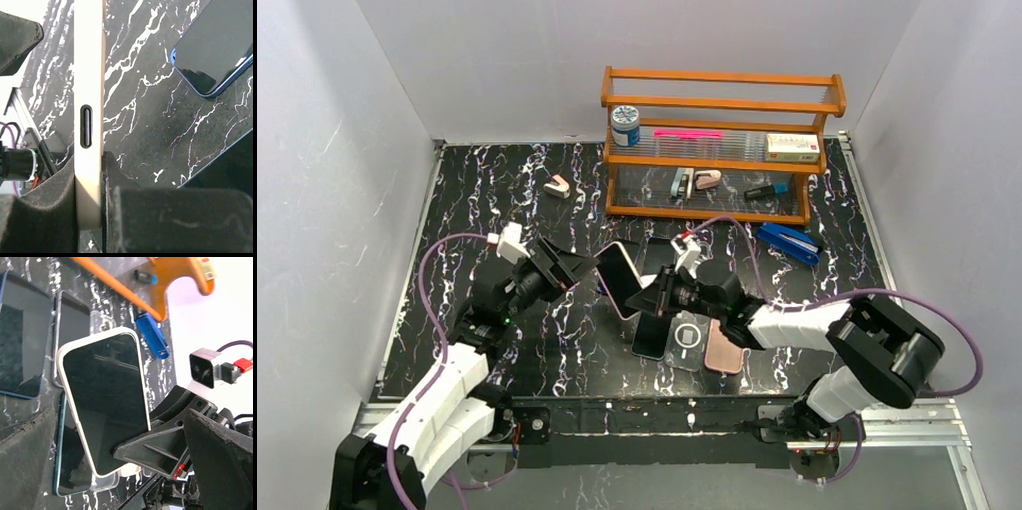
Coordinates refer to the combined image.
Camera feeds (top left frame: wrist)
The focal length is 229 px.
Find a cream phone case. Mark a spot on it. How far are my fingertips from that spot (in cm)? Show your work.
Where the fingertips would meet: pixel (93, 156), depth ~ 14.9 cm
Cream phone case: pixel (89, 79), depth ~ 9.7 cm
Ahead = object depth - fingertip depth = 9.7 - 14.9 = -5.2 cm
Right of the fingertips ~ 0.1 cm
Down from the fingertips ~ -3.9 cm
Distance = sqrt(ahead**2 + right**2 + down**2) = sqrt((-5.2)**2 + 0.1**2 + (-3.9)**2) = 6.5 cm
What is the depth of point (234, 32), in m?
0.19
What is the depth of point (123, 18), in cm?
31.1
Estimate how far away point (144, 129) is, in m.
0.25
